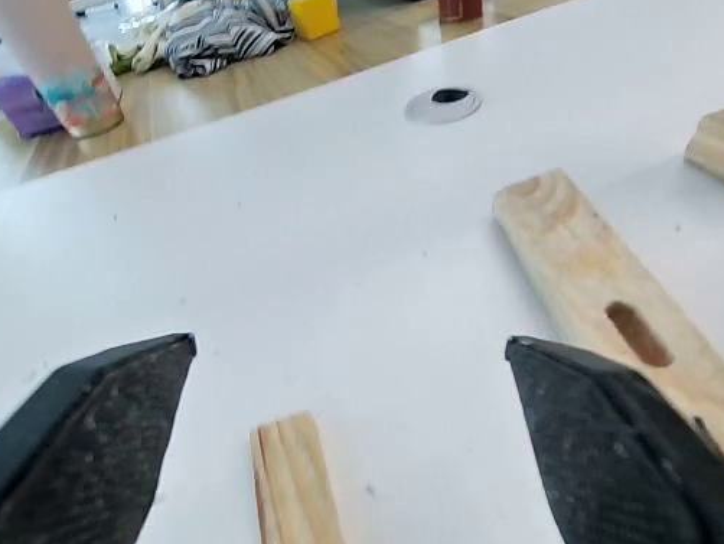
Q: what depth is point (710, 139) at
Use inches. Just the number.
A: 9.5
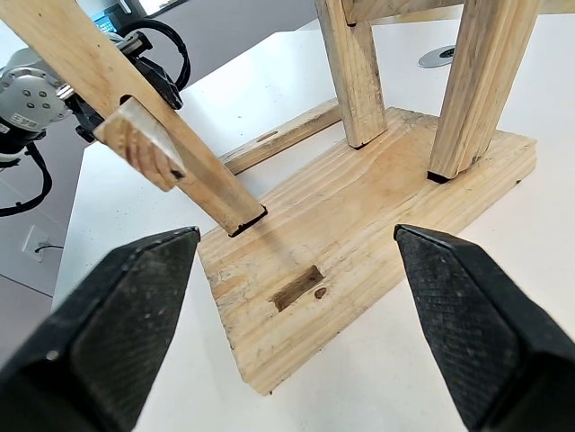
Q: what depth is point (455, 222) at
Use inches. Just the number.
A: 6.7
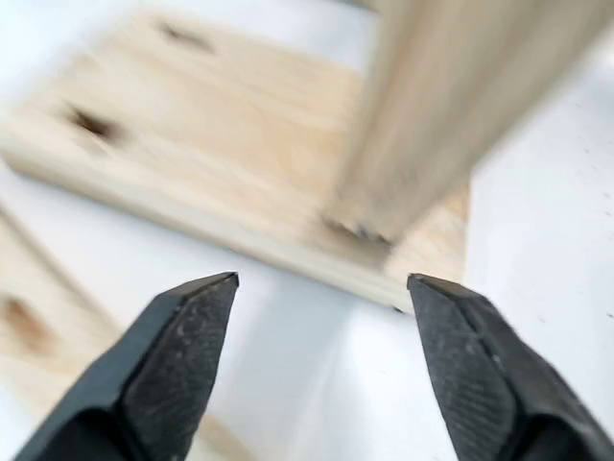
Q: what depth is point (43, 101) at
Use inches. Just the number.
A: 6.2
